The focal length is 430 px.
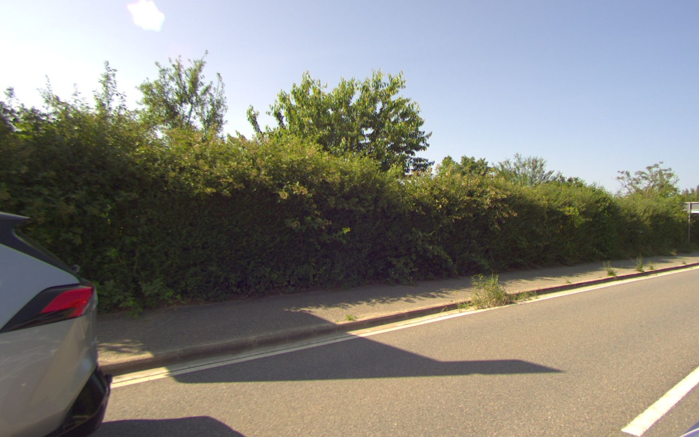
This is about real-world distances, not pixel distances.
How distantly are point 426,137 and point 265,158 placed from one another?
758cm

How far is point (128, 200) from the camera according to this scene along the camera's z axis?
731 centimetres

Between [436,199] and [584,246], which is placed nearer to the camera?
[436,199]

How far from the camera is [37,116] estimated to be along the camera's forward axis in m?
7.05

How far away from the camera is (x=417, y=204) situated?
38.0 ft

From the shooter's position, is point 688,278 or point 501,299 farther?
point 688,278

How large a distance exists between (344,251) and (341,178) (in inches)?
67.7

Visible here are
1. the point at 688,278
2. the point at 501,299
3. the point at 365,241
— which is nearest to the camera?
the point at 501,299

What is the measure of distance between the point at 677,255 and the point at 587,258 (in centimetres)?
986

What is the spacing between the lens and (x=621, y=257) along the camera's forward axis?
2066cm

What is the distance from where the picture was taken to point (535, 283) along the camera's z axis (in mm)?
11456

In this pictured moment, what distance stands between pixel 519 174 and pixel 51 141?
19132 mm

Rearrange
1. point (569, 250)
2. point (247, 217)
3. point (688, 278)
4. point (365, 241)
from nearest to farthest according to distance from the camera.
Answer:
point (247, 217), point (365, 241), point (688, 278), point (569, 250)

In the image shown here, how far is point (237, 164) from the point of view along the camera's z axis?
318 inches

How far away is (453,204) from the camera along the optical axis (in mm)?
12537

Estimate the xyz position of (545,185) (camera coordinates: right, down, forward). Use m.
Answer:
(8.11, -1.31, 17.93)

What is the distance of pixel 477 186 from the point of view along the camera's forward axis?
13521 mm

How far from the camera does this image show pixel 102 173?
23.3 ft

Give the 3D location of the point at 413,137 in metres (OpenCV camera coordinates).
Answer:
(2.24, -2.73, 15.15)

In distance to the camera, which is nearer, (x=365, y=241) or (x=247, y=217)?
(x=247, y=217)

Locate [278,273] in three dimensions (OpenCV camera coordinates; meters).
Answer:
(-1.47, 1.09, 8.86)

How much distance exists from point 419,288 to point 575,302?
3361 millimetres

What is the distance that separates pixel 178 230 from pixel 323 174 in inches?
129
